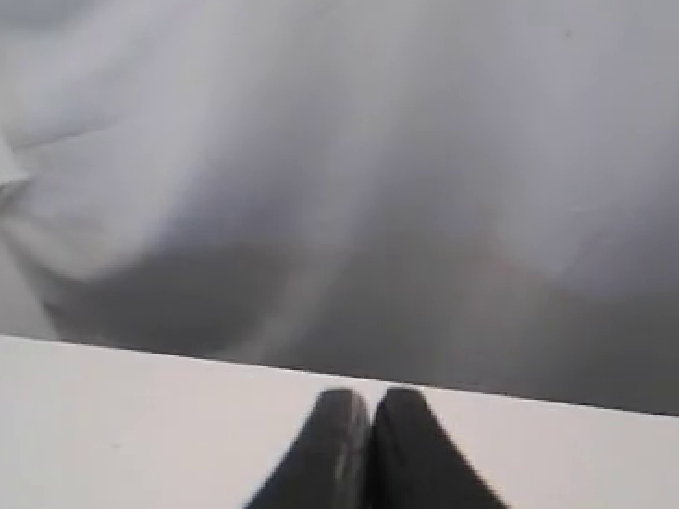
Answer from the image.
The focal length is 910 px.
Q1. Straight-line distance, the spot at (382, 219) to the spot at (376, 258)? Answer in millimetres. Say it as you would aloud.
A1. forty-two millimetres

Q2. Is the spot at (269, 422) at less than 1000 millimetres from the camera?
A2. yes

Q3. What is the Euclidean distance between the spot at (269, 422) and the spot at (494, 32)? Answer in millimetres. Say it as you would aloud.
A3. three hundred four millimetres

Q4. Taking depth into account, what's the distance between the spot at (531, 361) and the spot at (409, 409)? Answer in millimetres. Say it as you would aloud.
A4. six hundred sixty-five millimetres

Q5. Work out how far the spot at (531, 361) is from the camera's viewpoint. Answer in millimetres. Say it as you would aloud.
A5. seven hundred fifty-nine millimetres

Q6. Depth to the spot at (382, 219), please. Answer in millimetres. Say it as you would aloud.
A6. seven hundred fifty-four millimetres

